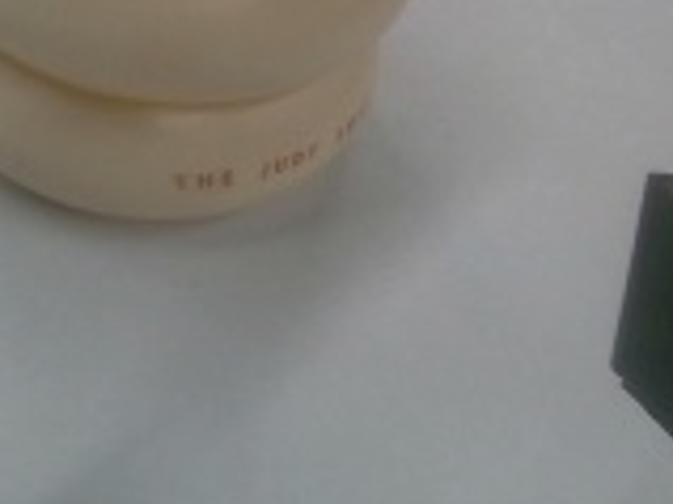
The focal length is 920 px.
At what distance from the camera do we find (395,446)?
0.576 ft

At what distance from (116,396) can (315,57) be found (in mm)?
70

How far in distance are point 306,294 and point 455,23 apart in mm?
108

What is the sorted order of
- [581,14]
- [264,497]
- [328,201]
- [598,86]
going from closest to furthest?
[264,497] < [328,201] < [598,86] < [581,14]

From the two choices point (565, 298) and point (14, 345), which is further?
point (565, 298)

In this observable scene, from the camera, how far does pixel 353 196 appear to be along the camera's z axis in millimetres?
210

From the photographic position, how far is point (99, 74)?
0.149m

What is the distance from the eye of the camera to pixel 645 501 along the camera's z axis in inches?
7.23

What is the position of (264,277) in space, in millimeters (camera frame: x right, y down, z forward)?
(-15, 5, 190)

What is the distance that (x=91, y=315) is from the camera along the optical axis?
173mm

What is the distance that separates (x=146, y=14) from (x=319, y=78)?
41 millimetres

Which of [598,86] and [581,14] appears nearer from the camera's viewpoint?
[598,86]

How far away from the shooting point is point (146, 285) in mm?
180

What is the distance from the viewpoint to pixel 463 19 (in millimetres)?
265

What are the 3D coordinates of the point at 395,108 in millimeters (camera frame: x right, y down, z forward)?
(14, -36, 233)

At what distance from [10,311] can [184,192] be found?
40 mm

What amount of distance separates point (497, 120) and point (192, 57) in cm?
11.1

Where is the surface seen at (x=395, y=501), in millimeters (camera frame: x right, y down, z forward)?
(9, 42, 169)

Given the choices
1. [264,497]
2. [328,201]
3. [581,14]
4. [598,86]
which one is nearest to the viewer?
[264,497]

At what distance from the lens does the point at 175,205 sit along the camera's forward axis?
0.173m

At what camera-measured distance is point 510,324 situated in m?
0.200

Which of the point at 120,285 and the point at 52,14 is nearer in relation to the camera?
the point at 52,14

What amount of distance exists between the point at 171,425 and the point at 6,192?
2.41 inches
